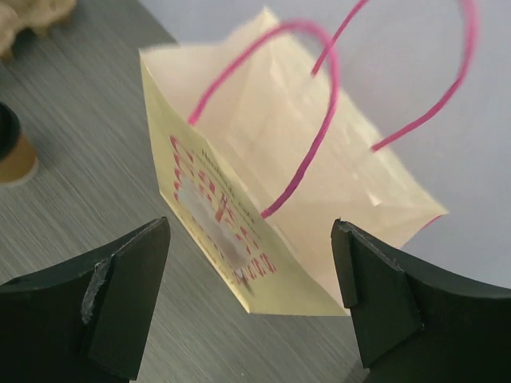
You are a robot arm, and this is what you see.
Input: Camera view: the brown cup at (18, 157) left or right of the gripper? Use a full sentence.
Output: In the photo, the brown cup at (18, 157) is found to the left of the gripper.
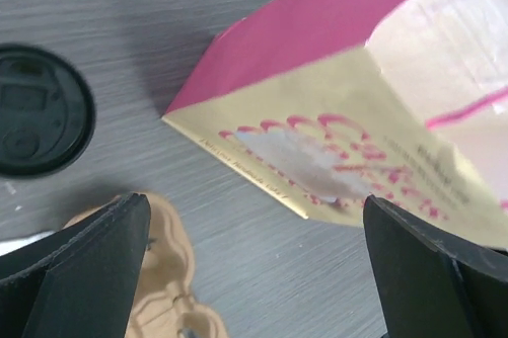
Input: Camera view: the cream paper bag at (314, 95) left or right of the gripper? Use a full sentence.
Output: In the photo, the cream paper bag at (314, 95) is found to the right of the gripper.
